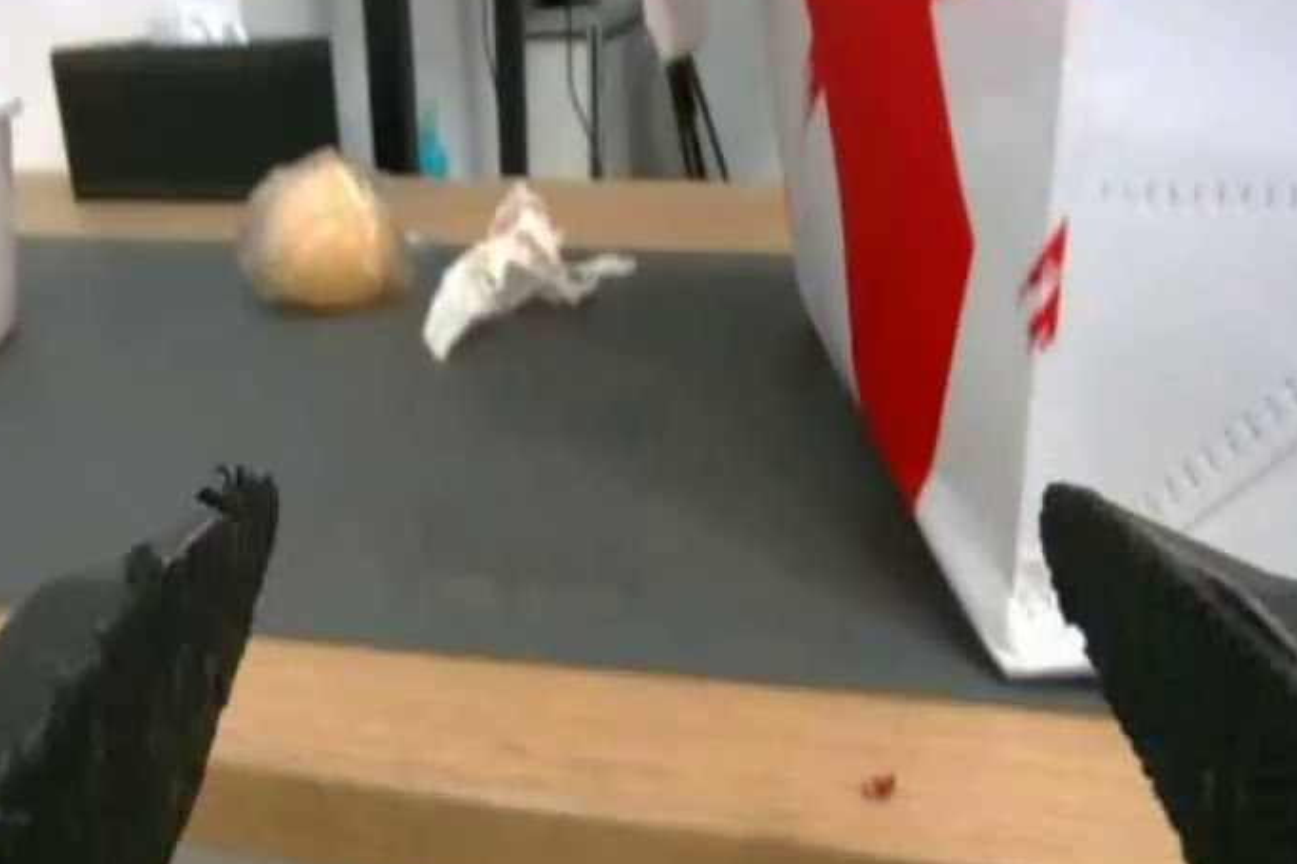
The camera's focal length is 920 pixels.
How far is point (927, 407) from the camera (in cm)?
25.9
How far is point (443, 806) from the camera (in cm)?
22.4
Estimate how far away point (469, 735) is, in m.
0.24
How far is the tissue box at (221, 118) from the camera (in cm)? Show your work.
True span ≈ 23.3 cm
Opposite edges: (63, 123), (334, 116)
Span in pixels = √((334 − 63)² + (123 − 116)²) = 271 px
Distance from the camera = focal length × true span / span in pixels = 920 × 23.3 / 271 = 79.1 cm
